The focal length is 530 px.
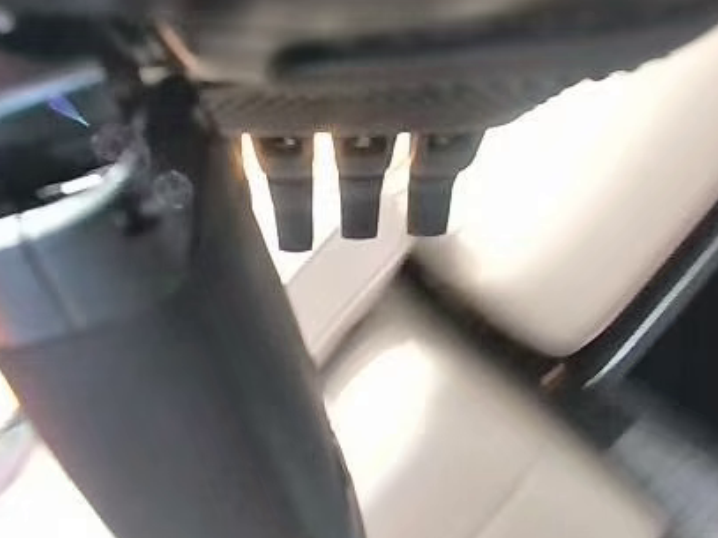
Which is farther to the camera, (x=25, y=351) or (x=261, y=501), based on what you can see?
(x=261, y=501)

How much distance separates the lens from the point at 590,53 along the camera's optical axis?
61 mm

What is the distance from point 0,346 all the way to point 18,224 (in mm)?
21

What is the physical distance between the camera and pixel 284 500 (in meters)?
0.104

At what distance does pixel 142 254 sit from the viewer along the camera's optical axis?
6.9 cm

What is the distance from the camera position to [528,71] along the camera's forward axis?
0.063 metres

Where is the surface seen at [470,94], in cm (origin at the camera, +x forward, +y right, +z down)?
(6.8, 1.3, -2.2)

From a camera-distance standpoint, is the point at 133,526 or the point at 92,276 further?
the point at 133,526

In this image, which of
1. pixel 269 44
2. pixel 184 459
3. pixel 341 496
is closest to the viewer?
pixel 269 44

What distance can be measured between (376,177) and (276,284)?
1.77 inches

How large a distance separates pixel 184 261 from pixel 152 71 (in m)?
0.025

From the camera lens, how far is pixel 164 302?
0.240 ft

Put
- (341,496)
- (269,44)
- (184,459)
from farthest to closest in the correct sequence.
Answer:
1. (341,496)
2. (184,459)
3. (269,44)

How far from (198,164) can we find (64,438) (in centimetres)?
5.2

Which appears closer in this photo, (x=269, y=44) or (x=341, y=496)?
(x=269, y=44)

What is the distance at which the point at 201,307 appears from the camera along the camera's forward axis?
0.254ft

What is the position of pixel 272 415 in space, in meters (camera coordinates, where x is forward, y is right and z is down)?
(0.095, -0.016, 0.027)

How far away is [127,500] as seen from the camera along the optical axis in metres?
0.094

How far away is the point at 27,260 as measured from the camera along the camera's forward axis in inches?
2.52

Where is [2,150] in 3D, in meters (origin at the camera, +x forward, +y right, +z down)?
(0.065, -0.046, -0.015)

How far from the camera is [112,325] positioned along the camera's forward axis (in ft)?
0.233

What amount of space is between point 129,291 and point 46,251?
0.45 inches

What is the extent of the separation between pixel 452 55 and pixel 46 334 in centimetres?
6.2
